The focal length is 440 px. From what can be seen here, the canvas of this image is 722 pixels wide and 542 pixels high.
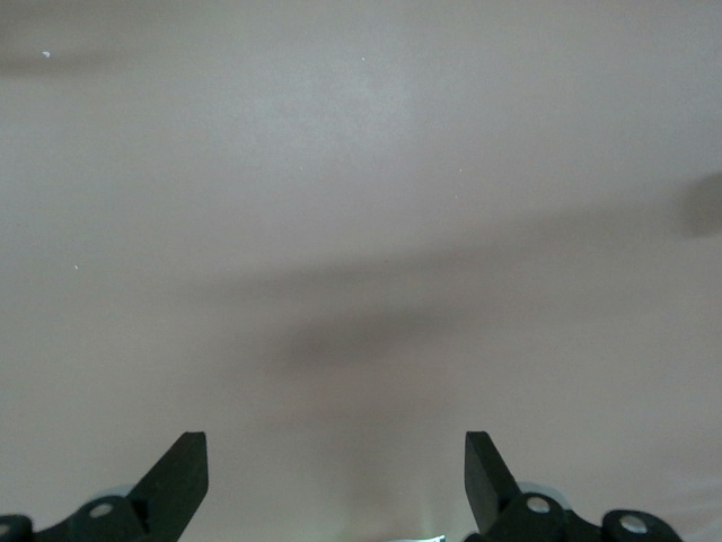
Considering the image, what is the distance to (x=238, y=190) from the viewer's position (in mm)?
532

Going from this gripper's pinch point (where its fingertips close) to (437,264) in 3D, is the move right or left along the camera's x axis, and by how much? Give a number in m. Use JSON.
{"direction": "right", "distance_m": 0.105}

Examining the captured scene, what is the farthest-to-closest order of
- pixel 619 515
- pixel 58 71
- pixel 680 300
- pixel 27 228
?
1. pixel 680 300
2. pixel 27 228
3. pixel 58 71
4. pixel 619 515

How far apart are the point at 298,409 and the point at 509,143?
449 millimetres

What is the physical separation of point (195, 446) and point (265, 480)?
55.5 cm

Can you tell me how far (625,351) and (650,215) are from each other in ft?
0.64

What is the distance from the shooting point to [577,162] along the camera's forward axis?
21.36 inches

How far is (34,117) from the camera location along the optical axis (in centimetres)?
49.9

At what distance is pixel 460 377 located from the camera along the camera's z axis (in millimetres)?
613

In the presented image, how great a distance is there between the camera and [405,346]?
1.958 ft

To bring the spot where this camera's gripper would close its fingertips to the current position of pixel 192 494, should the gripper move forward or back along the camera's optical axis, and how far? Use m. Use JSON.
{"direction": "back", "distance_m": 0.025}

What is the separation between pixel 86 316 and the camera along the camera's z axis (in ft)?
1.85

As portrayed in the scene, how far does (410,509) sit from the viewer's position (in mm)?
670

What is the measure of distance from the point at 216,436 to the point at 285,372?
14.3cm

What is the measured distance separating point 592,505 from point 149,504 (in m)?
0.77

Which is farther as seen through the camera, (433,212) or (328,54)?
(433,212)

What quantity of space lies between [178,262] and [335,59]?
0.31 metres

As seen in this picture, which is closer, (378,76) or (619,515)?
(619,515)

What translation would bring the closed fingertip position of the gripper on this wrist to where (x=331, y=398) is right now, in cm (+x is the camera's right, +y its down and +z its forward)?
(-3.6, 10.9, 44.8)

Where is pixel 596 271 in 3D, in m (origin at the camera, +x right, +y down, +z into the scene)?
(0.310, -0.006, 0.582)

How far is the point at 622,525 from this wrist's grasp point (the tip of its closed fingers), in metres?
0.10

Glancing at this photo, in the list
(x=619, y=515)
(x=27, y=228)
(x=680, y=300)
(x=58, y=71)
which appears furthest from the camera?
(x=680, y=300)

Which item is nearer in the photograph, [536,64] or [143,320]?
[536,64]

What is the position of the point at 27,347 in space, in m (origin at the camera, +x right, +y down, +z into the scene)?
(-0.444, 0.094, 0.571)

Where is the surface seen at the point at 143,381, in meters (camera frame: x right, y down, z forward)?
(-0.301, 0.143, 0.592)

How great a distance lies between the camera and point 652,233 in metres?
0.57

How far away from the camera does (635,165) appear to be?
0.55m
